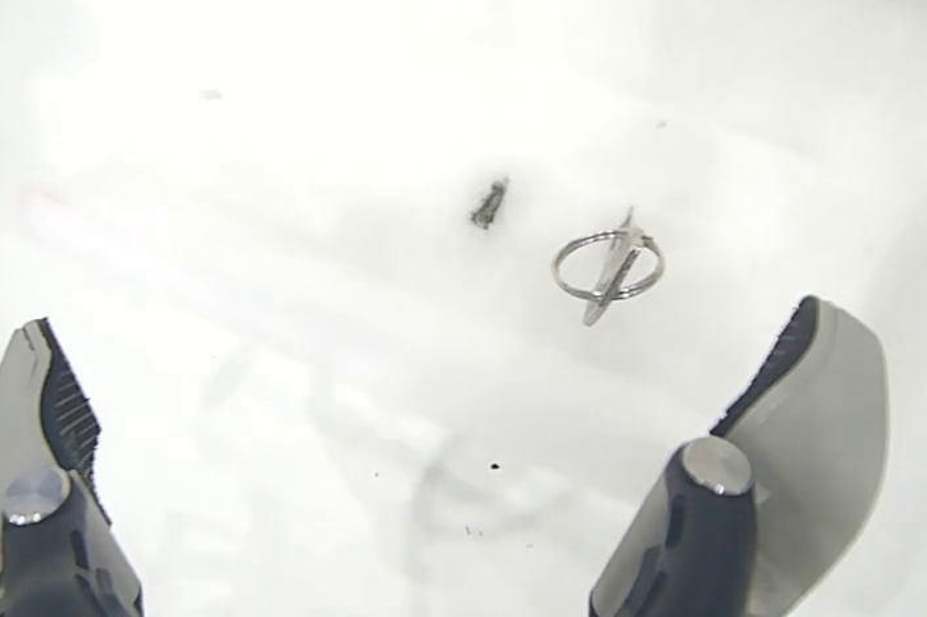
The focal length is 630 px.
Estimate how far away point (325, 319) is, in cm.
21.8
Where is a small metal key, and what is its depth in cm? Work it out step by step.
Location: (607, 266)
Edge pixels: (565, 293), (654, 237)
Span in the image = √((654 - 565)² + (293 - 237)²) = 105 px
True span ≈ 2.8 cm
Distance = focal length × true span / span in the image = 630 × 2.8 / 105 = 16.8 cm
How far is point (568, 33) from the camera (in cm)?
15.7
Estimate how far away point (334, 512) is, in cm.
24.5
